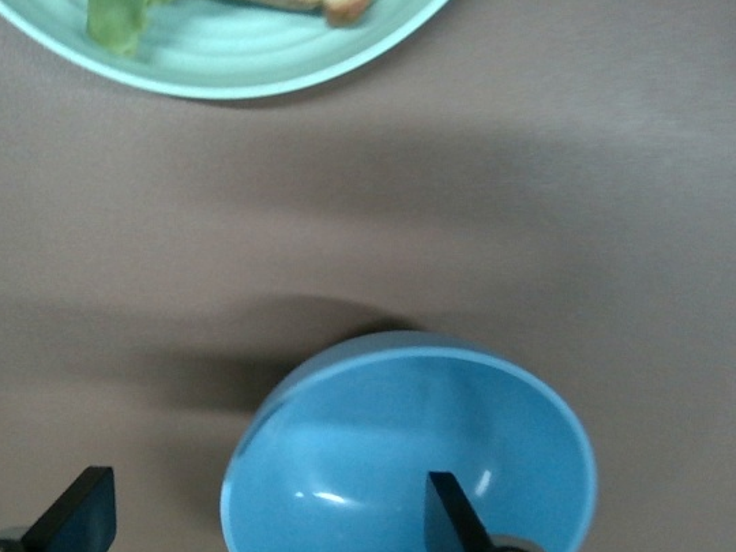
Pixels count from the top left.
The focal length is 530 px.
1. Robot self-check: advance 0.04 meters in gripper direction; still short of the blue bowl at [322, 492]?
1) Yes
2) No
1
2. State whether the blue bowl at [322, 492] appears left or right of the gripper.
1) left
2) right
2
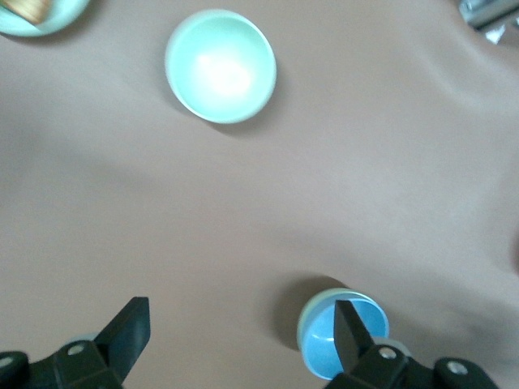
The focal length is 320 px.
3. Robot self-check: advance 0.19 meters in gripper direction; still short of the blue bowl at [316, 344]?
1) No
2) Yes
2
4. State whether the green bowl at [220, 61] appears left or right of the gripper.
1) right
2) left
2
